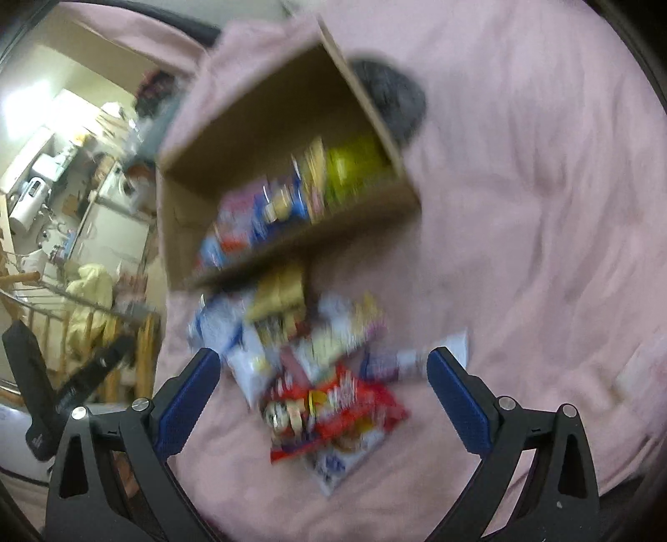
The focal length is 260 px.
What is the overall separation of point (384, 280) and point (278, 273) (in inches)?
3.76

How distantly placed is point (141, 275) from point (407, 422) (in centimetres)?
254.2

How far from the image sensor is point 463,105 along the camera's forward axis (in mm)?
212

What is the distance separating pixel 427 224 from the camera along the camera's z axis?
21.0cm

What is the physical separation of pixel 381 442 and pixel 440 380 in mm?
106

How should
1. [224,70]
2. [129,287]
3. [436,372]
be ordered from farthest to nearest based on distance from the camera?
[129,287]
[224,70]
[436,372]

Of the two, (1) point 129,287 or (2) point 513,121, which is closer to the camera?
(2) point 513,121

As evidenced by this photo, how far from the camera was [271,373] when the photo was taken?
197mm

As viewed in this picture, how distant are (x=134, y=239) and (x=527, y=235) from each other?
2959 millimetres

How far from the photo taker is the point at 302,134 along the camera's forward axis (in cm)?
29.2

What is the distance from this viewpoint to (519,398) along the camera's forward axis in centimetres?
12.1

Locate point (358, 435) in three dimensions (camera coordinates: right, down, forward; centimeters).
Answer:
(2.6, 11.7, 16.4)

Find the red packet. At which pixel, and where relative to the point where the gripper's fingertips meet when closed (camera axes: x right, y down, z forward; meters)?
[329, 404], offset (0.003, 0.055, 0.040)

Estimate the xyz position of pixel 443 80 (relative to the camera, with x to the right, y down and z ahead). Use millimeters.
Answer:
(158, -259, 235)

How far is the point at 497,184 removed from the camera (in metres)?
0.180

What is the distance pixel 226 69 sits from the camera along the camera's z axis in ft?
2.125

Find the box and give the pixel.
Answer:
(200, 254)

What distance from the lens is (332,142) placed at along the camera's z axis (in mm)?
271

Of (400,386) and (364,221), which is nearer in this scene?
(400,386)
